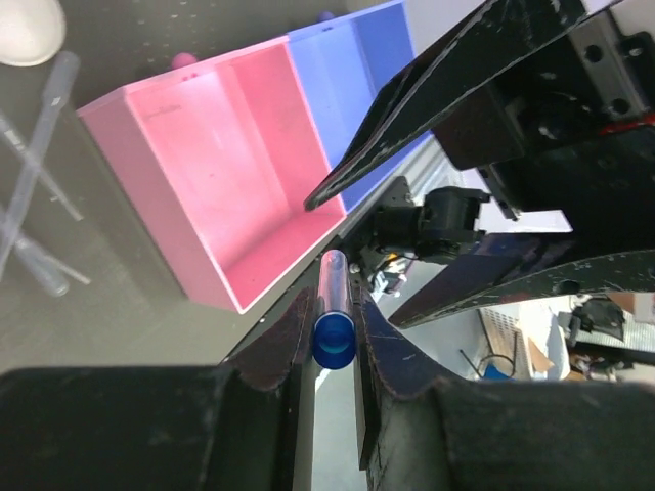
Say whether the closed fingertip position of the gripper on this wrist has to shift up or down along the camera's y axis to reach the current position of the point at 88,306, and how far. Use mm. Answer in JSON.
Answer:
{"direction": "down", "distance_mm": 23}

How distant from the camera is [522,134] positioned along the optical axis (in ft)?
0.539

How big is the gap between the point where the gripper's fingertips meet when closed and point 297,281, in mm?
299

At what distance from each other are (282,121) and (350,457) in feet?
1.420

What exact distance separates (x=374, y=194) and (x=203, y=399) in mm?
535

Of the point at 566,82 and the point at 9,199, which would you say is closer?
the point at 566,82

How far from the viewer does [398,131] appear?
15.3cm

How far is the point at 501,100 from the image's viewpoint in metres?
0.158

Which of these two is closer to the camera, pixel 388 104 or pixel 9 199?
pixel 388 104

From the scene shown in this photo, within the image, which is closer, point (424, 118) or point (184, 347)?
point (424, 118)

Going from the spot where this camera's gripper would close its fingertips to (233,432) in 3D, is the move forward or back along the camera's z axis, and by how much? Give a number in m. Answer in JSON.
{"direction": "back", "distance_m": 0.107}

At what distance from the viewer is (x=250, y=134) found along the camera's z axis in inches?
15.06

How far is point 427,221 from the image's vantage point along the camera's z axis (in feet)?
1.555

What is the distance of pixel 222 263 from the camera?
0.363 metres

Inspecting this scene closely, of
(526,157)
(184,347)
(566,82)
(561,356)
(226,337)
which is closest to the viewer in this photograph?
(566,82)

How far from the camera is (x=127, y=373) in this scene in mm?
35

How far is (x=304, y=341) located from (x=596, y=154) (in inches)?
5.01

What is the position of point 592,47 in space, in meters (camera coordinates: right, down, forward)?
(0.084, -0.065, 0.128)

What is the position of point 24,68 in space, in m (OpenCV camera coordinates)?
(-0.191, -0.110, 0.245)

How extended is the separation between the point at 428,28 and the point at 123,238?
1.949 feet

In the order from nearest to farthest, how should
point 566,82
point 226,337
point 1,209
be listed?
1. point 566,82
2. point 1,209
3. point 226,337

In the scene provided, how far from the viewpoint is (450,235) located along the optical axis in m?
0.451

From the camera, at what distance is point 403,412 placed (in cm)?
4.8

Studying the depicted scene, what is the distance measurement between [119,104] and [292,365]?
0.223m

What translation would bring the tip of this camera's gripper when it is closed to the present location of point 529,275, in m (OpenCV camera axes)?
(0.081, -0.007, 0.016)

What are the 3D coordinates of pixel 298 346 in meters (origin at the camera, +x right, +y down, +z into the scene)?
(-0.008, 0.022, 0.089)

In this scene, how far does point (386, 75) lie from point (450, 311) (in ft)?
1.396
